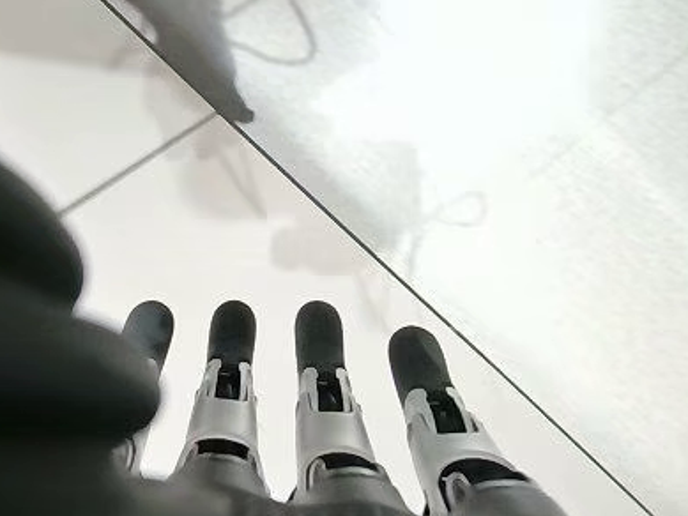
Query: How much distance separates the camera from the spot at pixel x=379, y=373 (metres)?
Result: About 0.402 meters.
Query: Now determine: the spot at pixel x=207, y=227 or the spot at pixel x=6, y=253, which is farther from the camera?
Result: The spot at pixel x=207, y=227.
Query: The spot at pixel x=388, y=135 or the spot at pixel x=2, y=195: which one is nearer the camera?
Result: The spot at pixel x=2, y=195.
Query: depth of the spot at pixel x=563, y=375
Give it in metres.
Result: About 0.676 meters.
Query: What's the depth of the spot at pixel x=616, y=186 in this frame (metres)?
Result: About 0.606 meters.
